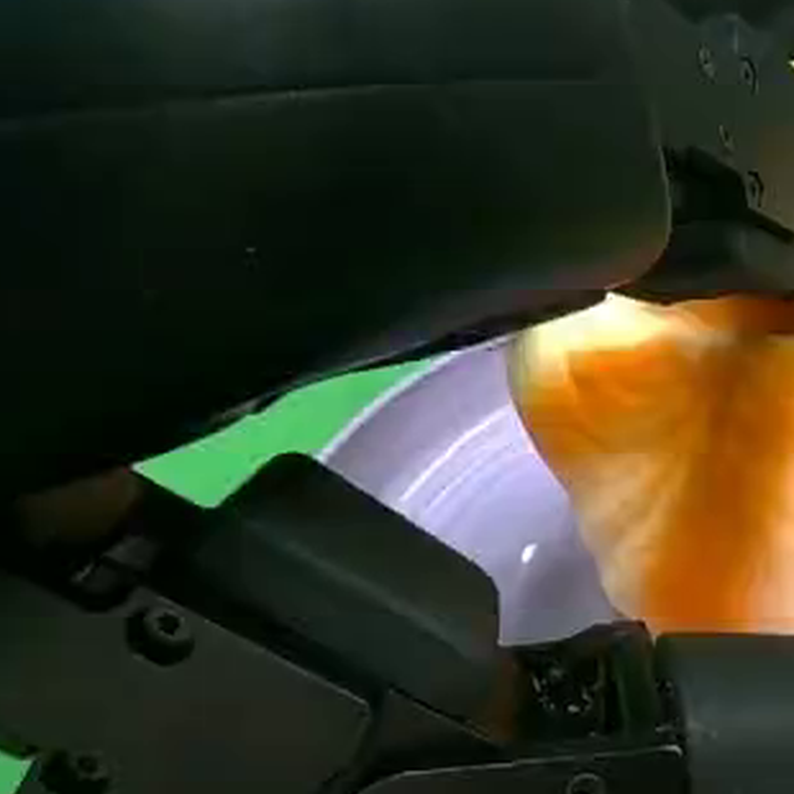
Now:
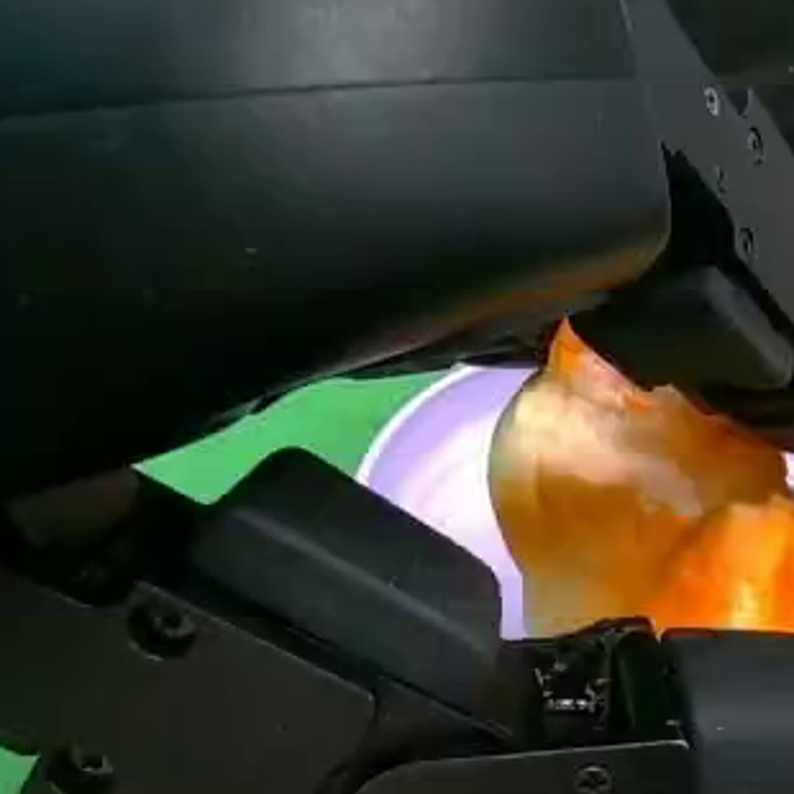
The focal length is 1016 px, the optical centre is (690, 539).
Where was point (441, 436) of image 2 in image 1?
[387, 470]
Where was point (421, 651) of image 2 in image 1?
on the gripper
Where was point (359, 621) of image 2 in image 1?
on the gripper
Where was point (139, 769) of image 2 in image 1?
on the gripper
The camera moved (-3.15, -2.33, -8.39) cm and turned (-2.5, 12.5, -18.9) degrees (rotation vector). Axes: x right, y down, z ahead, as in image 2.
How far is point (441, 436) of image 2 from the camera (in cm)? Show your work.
Match in image 1: (387, 470)
Lens distortion: small
Corrected for the turn = (387, 470) rotated by (2.5, -12.5, 18.9) degrees = (178, 275)
Disparity in x = 178 - 441 = -263 px
Pixels from centre = 178 - 690 = -512 px
Depth = (focal length × move right - pixels from centre × move ahead) / disparity = (1016 × (-3.15) - (-512) × (-8.39)) / (-263) = (-3200.4 - 4295.68) / (-263) = -7496.08 / (-263) = 28.5 cm
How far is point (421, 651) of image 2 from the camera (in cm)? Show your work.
Match in image 1: it moves with the camera, so can't triangulate
Estimated depth ≈ 8.9 cm
